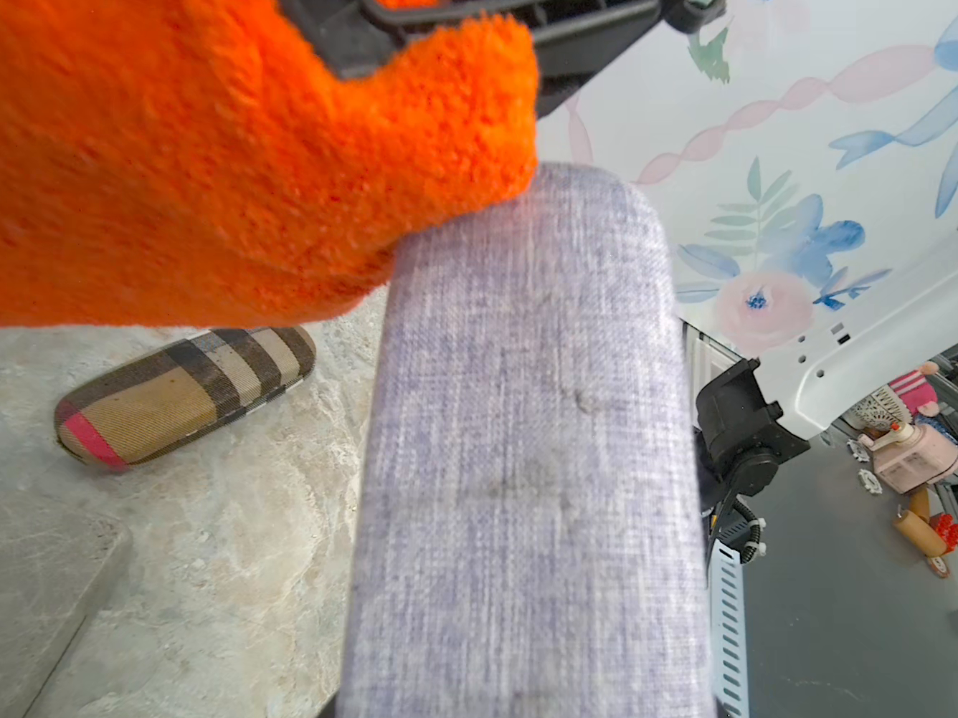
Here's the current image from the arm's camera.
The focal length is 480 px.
To look directly at the fluffy orange cloth at 116,156, should a person facing the camera head-on turn left or right?
A) right
B) left

A) right

Right or left: which direction should I push the fluffy orange cloth at 116,156 to close its gap with the photo's centre line?
A) right
B) left

A) right

